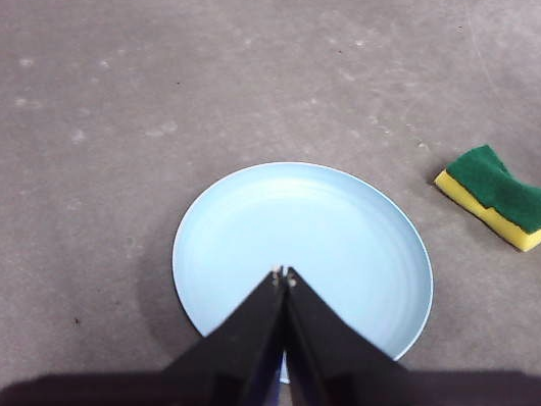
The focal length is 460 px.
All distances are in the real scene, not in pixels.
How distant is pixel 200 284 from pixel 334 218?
0.441ft

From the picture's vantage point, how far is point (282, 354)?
0.12 meters

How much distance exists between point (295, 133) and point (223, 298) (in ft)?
0.72

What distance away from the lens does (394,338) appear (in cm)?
33.9

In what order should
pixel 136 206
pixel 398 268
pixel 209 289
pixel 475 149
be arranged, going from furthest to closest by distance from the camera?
pixel 475 149, pixel 136 206, pixel 398 268, pixel 209 289

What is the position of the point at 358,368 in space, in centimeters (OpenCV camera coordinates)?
(1.5, 2.8, 7.9)

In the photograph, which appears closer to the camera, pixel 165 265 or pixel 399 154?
pixel 165 265

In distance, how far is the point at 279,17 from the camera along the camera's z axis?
2.201 feet

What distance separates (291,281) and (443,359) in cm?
27.4

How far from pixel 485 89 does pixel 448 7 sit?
23.4 cm

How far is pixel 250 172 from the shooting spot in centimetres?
41.9

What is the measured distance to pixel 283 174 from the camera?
42.8cm

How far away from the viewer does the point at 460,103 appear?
1.889 ft

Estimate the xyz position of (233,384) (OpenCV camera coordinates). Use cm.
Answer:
(-0.5, 2.7, 6.9)

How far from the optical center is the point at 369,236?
40.7cm

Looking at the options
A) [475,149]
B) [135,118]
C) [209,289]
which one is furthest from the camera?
[135,118]

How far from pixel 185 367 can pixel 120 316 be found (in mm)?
282

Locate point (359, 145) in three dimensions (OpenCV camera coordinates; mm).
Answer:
(97, -63, 500)

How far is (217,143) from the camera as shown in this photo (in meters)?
0.48

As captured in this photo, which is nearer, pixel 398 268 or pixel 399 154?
pixel 398 268

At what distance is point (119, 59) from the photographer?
1.825 ft

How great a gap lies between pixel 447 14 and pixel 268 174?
511mm

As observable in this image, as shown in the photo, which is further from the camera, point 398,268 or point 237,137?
point 237,137
